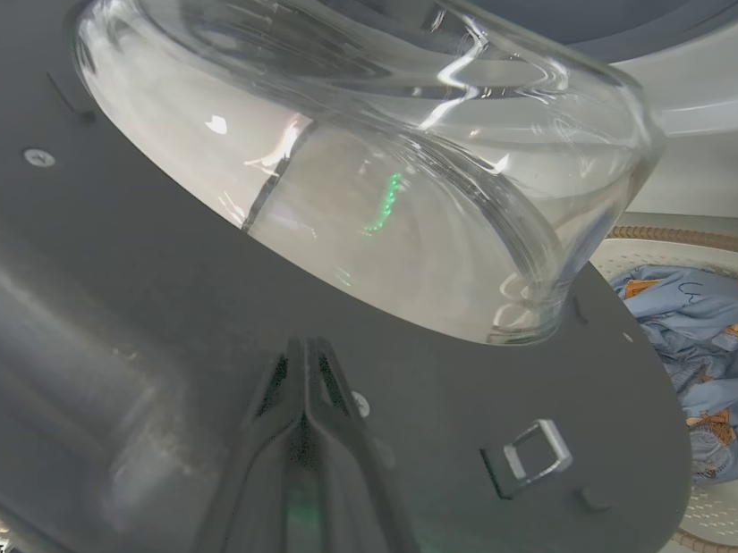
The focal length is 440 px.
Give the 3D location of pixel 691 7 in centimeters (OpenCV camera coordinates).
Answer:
(17.2, -14.4, 25.7)

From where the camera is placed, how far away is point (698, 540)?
1.425 feet

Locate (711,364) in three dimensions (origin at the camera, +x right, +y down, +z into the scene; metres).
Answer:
(0.291, 0.075, 0.423)

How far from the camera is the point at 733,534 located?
16.37 inches

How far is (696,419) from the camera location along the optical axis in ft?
1.363

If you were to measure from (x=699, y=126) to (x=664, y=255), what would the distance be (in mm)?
145

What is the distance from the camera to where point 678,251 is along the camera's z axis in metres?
0.429

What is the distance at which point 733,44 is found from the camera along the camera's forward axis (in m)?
0.263

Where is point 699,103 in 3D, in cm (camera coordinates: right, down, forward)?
(21.5, -11.4, 32.0)

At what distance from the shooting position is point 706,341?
420 millimetres

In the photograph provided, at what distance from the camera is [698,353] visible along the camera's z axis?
430 mm

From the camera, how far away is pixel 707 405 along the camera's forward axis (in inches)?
16.16

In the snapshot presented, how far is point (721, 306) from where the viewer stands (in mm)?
397
